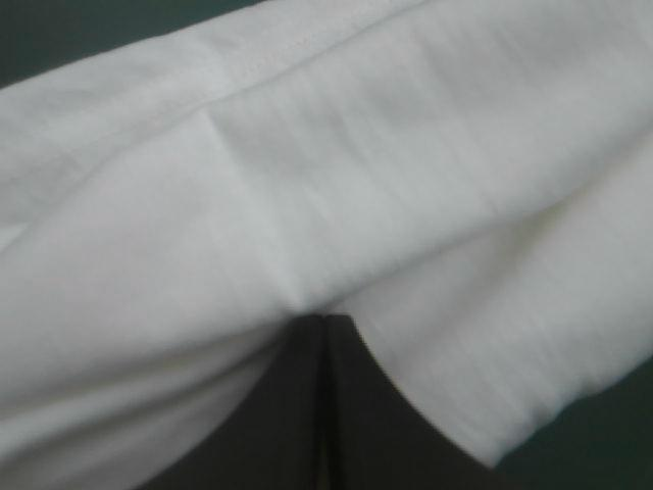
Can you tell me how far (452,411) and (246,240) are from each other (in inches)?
2.61

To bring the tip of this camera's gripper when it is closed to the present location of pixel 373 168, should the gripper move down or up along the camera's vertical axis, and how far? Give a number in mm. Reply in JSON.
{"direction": "up", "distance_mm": 44}

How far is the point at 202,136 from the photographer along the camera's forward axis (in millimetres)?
121

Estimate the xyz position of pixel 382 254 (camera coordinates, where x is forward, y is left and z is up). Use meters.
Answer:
(0.123, -0.015, -0.009)

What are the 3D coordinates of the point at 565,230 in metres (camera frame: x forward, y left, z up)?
(0.140, -0.067, -0.003)

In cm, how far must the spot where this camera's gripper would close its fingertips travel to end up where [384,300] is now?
2.0

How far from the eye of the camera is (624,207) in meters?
0.14

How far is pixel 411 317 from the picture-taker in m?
0.13

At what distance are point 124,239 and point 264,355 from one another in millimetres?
42

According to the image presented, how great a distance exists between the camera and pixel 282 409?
0.08 metres

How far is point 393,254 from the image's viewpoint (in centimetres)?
12.4

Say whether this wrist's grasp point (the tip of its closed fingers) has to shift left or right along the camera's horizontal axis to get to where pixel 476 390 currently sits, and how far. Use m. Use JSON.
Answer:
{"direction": "right", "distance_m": 0.037}

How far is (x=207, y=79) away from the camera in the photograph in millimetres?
127

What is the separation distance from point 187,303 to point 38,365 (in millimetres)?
31

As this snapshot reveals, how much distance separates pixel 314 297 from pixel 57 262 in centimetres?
5.6

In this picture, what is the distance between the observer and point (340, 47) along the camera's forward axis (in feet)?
0.45

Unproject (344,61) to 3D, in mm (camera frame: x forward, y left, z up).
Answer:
(133, -6, 42)

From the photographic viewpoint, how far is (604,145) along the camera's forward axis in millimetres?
141

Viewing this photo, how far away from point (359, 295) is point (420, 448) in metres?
0.06

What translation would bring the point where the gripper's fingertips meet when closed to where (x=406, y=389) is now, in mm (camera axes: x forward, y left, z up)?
(5, -19, -10)

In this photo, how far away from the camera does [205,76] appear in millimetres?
127
